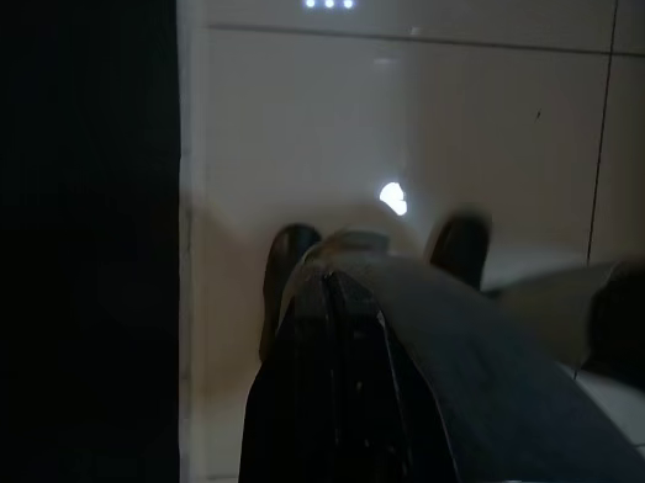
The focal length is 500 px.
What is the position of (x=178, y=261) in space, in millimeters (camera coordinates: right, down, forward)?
(-168, 24, 582)

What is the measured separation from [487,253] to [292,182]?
27.7 centimetres

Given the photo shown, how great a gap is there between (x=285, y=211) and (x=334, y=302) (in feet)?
1.710

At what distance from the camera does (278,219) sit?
604 mm

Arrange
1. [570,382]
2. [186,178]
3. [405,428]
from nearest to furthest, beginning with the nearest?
[405,428], [570,382], [186,178]

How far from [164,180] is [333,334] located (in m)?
0.531

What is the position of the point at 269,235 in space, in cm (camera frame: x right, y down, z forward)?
(-6.3, -0.7, 60.4)

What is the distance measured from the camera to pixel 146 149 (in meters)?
0.567

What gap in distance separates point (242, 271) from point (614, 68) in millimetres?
573

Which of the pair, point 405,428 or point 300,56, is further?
point 300,56

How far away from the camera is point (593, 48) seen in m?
0.696

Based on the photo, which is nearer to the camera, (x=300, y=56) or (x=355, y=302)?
(x=355, y=302)

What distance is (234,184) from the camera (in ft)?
1.949

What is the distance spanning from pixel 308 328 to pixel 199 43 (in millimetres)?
563

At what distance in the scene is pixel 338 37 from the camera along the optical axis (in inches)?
24.13

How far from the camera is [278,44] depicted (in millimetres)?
594

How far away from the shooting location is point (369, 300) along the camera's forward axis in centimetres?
8.8

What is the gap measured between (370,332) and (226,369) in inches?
22.24

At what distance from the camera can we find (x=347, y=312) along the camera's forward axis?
8.5 cm

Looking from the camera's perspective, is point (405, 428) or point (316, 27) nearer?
point (405, 428)

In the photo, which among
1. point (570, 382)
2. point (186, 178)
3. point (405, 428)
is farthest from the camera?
point (186, 178)

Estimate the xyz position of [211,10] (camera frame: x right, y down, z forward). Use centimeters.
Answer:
(-12.7, -26.5, 57.0)

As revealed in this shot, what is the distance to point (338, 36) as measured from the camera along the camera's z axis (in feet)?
2.011
